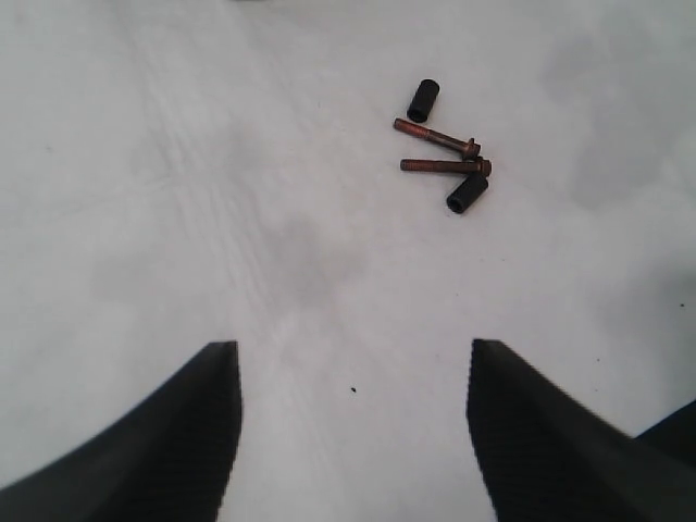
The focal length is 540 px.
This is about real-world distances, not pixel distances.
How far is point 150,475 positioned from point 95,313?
307 mm

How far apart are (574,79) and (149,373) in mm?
435

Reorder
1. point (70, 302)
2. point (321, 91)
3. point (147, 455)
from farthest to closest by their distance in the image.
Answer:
point (321, 91), point (70, 302), point (147, 455)

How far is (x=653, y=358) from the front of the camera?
42.3cm

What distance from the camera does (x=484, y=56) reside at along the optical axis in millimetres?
484

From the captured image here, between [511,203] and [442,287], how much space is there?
0.322 ft

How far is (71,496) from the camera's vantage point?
0.207ft

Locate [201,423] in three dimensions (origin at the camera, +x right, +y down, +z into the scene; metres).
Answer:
(-0.025, 0.032, 0.093)

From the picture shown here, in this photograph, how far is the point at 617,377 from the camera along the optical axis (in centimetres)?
41.1

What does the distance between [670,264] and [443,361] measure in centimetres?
22.4

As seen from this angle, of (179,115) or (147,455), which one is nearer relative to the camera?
(147,455)

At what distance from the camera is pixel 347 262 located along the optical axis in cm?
39.3

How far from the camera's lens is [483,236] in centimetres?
42.5

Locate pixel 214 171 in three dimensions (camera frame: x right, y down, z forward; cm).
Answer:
(-9.8, -4.8, 39.3)

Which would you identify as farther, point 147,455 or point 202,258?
point 202,258

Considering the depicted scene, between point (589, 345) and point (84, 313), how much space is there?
0.361 m

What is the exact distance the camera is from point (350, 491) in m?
0.344

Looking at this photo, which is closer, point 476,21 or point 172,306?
point 172,306

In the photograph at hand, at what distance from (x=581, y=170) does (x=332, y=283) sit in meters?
0.245

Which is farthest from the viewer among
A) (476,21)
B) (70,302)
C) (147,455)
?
(476,21)

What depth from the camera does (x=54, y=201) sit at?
36.2cm

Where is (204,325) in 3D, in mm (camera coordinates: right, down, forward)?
(-95, 59, 357)

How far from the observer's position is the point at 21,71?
15.14 inches
